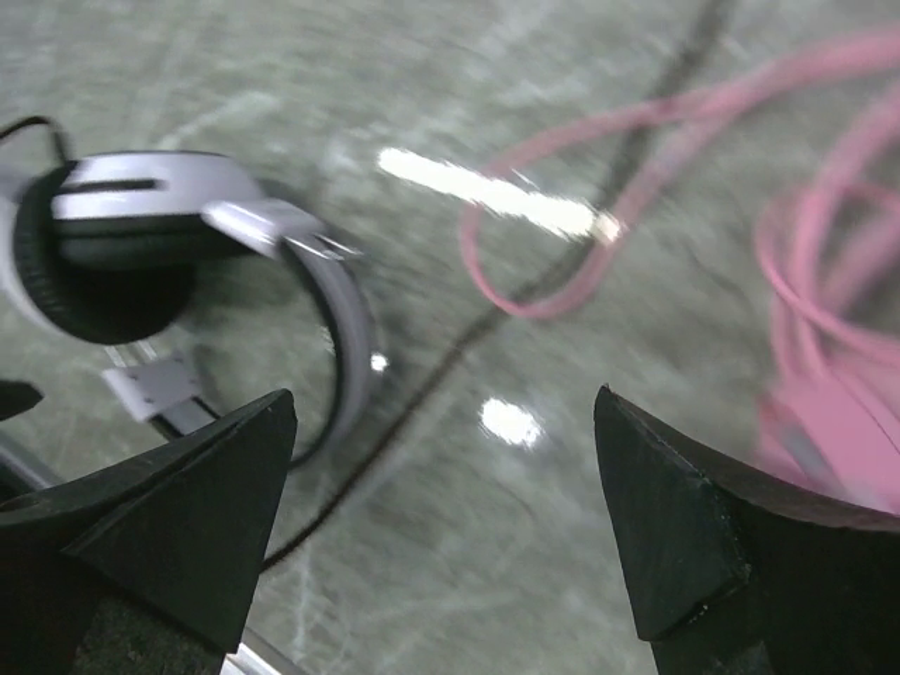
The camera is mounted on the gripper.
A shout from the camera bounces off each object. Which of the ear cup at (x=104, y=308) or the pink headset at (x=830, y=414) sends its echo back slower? the ear cup
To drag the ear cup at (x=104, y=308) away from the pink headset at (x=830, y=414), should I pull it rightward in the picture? no
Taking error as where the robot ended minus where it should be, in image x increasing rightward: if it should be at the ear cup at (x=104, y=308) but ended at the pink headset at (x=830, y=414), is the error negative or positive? positive
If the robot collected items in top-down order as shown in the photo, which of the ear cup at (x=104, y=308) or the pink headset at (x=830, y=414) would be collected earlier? the ear cup
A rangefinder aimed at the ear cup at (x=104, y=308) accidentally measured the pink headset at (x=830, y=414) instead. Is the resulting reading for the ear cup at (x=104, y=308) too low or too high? too low
